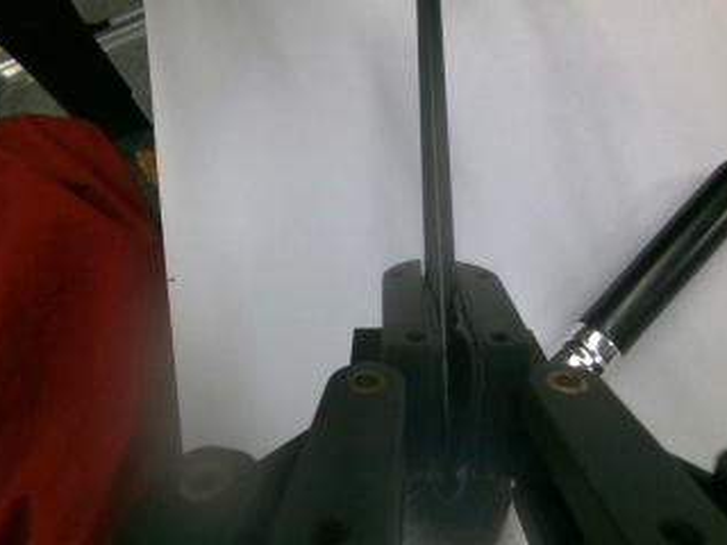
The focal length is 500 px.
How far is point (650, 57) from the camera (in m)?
0.188
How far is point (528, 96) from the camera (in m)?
0.193
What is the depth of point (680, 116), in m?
0.178
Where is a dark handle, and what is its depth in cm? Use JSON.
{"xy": [621, 314], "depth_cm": 14.8}
